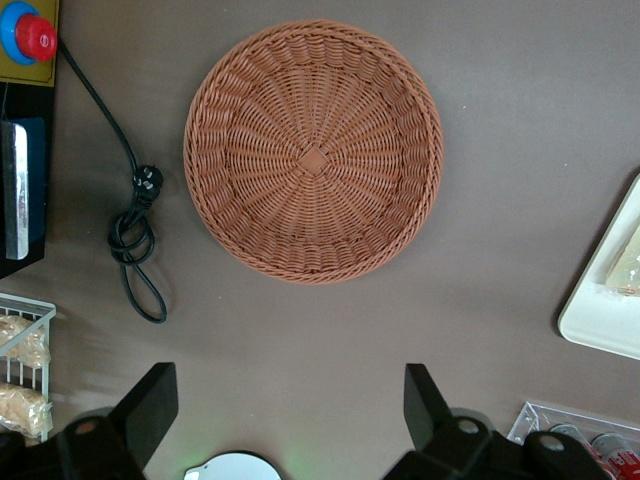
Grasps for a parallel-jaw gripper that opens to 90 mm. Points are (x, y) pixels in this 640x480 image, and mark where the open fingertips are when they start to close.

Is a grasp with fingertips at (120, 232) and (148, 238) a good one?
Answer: No

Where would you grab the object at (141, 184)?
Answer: [[105, 231], [163, 239]]

